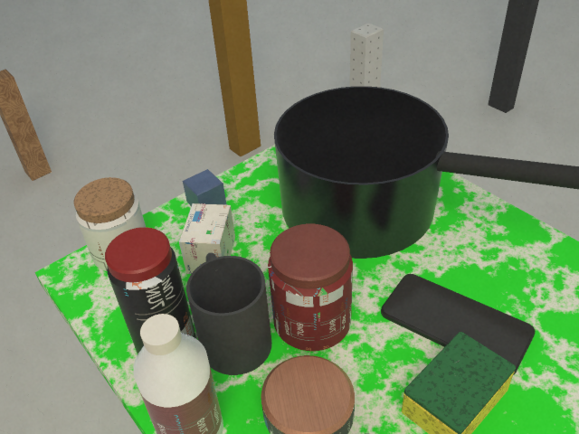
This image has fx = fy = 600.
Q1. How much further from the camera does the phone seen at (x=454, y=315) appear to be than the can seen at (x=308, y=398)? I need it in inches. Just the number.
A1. 3.7

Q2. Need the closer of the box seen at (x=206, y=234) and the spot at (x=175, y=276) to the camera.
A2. spot at (x=175, y=276)

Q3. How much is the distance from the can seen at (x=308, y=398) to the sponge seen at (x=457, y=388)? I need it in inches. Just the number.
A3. 5.2

